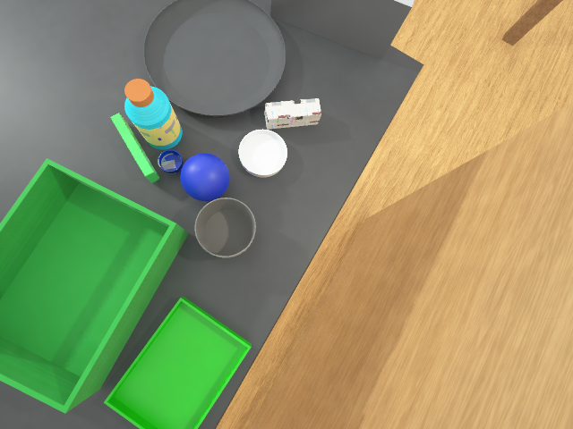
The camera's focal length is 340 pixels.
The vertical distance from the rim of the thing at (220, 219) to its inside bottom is 5.0 cm.
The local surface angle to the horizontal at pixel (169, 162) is 1 degree.
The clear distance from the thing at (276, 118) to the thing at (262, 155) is 0.8 cm.
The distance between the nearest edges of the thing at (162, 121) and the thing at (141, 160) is 1.1 cm.
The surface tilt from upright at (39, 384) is 0 degrees.
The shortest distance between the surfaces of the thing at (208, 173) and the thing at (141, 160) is 3.8 cm.
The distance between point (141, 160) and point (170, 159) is 4.4 cm.
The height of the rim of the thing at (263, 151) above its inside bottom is 1.3 cm.
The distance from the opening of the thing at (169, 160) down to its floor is 1.3 cm.
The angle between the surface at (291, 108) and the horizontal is 0 degrees.
